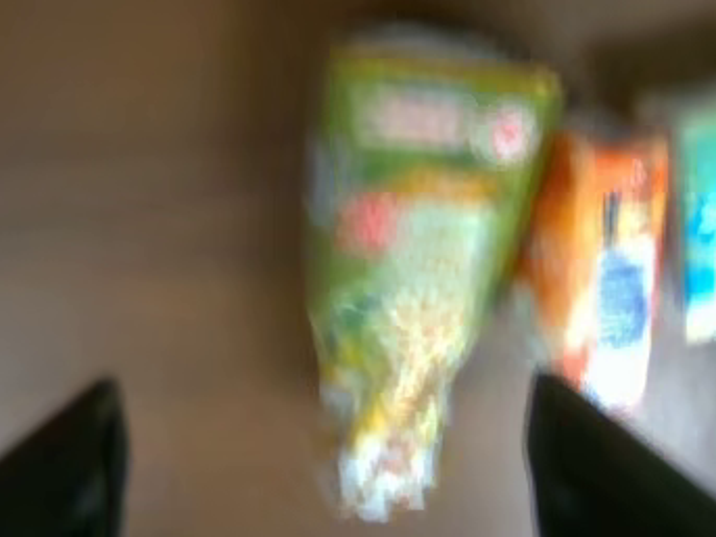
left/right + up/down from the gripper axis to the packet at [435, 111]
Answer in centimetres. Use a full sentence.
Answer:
Aligning the claw with the packet at [435, 111] in the end effector's frame takes 2.2 centimetres right and 2.1 centimetres up.
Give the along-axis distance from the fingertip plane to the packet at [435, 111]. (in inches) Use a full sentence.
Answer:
Depth-wise, along the approach, the packet at [435, 111] lies in front of the fingers by 2.4 inches.
